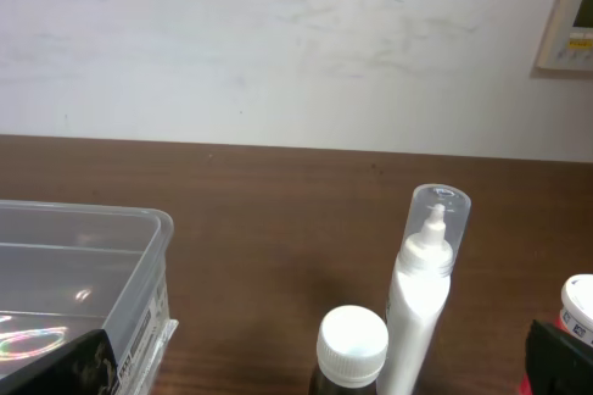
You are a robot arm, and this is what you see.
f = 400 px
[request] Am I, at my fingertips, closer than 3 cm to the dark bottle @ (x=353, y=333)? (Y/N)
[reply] N.
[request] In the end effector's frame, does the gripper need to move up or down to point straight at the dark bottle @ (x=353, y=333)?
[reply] Down.
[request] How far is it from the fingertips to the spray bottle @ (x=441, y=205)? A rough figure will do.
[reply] Approx. 14 cm.
